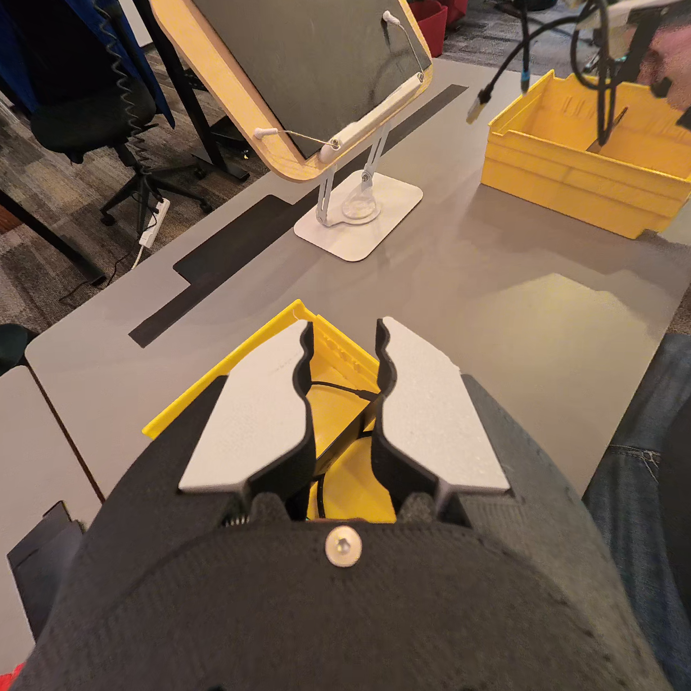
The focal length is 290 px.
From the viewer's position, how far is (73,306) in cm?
149.7

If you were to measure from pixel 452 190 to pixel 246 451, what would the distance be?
631mm

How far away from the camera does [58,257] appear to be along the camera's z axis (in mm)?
1705

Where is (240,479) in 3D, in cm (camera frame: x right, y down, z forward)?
(-2.3, 2.9, 6.3)

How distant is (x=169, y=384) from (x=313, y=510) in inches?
10.97

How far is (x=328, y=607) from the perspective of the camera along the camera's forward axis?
0.042m

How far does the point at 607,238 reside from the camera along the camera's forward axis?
461 millimetres

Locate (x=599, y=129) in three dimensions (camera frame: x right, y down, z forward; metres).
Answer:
(0.375, -0.319, 0.427)

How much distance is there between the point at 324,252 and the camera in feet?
1.709

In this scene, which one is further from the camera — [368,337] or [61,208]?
[61,208]

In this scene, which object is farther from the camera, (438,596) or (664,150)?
(664,150)

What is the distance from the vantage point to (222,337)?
0.459 m

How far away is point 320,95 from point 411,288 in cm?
27.6

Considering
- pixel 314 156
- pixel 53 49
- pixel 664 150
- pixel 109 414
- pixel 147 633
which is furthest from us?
pixel 53 49

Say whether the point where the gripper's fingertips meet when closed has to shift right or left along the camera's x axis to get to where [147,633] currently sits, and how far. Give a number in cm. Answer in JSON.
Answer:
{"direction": "left", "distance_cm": 2.8}

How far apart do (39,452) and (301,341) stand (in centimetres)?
53.5

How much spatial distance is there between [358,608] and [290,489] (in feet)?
0.114

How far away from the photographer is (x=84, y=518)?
0.364 meters

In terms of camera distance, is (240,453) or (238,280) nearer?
(240,453)

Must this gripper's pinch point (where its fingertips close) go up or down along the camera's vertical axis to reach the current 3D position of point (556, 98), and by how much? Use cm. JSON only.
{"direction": "up", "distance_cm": 45.1}

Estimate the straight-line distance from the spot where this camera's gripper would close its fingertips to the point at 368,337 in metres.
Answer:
0.288

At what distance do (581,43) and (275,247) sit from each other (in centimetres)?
332.8

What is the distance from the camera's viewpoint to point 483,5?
2.819m

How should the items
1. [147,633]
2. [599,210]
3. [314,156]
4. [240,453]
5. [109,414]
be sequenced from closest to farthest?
[147,633] → [240,453] → [314,156] → [109,414] → [599,210]

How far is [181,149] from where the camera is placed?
2158 millimetres

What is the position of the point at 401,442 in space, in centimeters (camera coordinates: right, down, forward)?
(1.4, 2.4, 7.1)

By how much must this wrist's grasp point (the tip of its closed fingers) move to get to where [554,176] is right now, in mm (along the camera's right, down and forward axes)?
(332, -258, 318)
